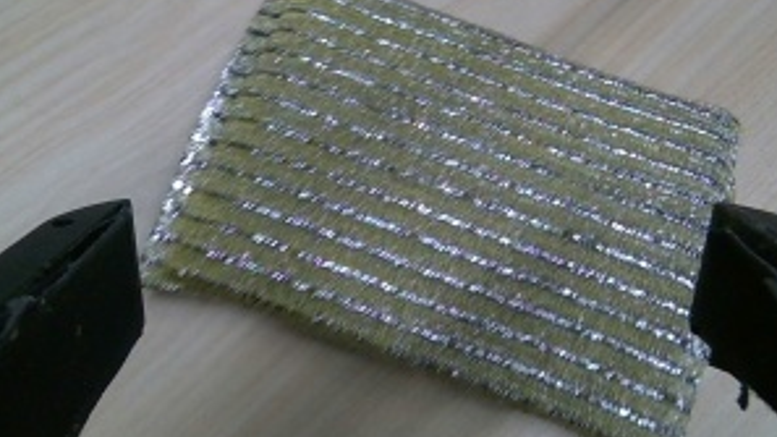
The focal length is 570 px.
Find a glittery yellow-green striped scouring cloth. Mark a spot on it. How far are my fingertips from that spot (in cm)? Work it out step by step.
Where the fingertips would meet: at (414, 229), depth ≈ 11.4 cm
Glittery yellow-green striped scouring cloth: at (446, 192), depth ≈ 14.5 cm
Ahead = object depth - fingertip depth = 14.5 - 11.4 = 3.1 cm
Right of the fingertips ≈ 1.1 cm
Down from the fingertips ≈ -0.7 cm
Total distance = sqrt(ahead^2 + right^2 + down^2) = sqrt(3.1^2 + 1.1^2 + (-0.7)^2) = 3.4 cm
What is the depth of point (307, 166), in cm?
14.5
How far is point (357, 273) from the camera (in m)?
0.138
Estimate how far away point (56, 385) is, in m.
0.068
